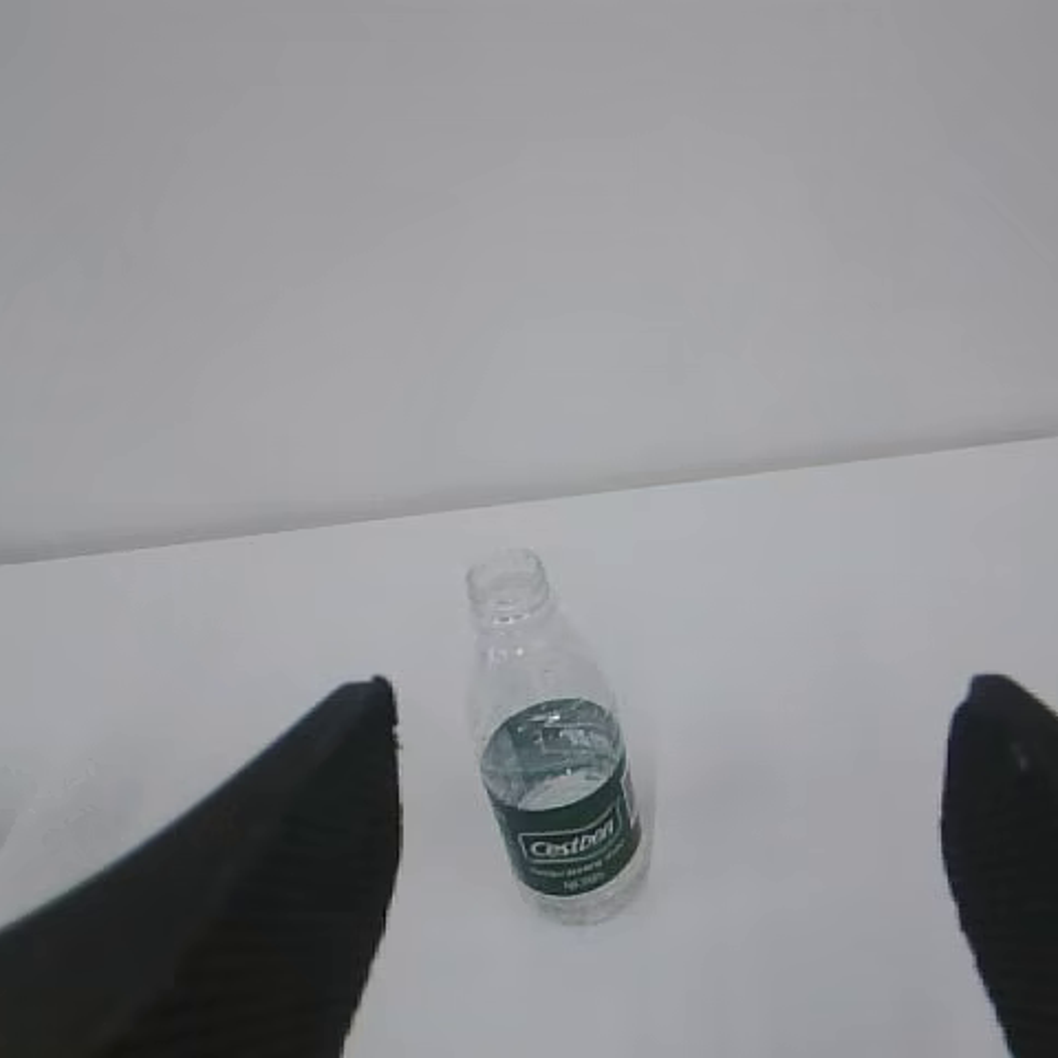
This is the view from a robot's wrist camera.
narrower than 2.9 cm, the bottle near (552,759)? no
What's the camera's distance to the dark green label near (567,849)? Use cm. 43.3 cm
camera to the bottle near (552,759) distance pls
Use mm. 412 mm
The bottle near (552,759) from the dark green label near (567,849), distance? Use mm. 46 mm
